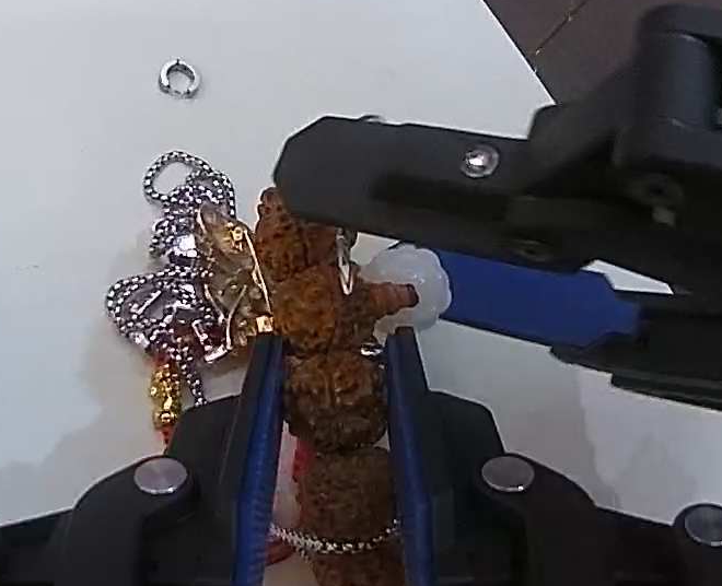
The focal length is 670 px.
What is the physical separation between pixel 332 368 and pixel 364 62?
0.492 ft

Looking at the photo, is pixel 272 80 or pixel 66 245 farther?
pixel 272 80

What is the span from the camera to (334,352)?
12.5 cm

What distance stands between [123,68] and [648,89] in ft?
0.577

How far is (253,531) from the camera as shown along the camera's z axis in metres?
0.079

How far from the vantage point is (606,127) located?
6.9cm

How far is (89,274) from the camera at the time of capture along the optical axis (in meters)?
0.167

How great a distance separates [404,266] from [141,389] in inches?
2.94

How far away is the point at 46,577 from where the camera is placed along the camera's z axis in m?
0.070

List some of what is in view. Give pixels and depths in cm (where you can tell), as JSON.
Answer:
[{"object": "small silver ring", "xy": [176, 79]}, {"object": "gold pendant", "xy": [231, 273], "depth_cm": 18.0}, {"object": "brown seed-bead bracelet", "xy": [335, 388]}, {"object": "silver ball chain", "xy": [176, 268]}]

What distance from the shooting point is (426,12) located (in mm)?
261

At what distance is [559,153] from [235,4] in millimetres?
179

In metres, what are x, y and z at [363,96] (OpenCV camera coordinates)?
(0.001, -0.069, 0.230)

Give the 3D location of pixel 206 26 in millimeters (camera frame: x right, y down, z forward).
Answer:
(-53, -90, 212)

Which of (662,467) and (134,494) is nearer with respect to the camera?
(134,494)

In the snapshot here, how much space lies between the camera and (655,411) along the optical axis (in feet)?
0.768

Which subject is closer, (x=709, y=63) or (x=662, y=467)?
(x=709, y=63)

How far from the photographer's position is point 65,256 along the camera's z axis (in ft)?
0.542
